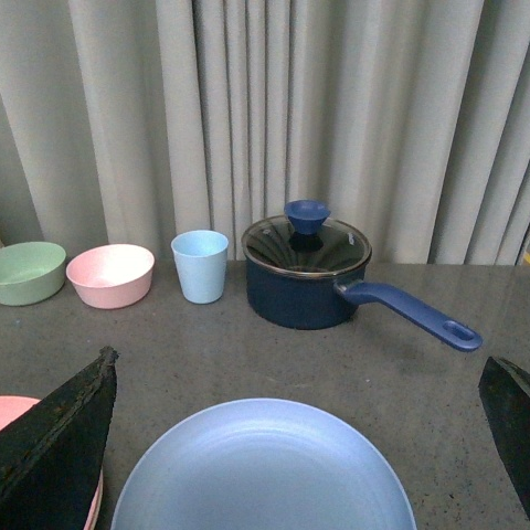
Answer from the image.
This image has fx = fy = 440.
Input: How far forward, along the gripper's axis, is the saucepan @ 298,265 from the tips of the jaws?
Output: 39.7 cm
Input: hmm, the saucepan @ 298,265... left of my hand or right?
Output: right
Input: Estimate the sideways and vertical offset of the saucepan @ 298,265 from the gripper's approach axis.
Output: right: 4.0 cm; down: 19.7 cm
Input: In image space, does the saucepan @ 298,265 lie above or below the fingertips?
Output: above
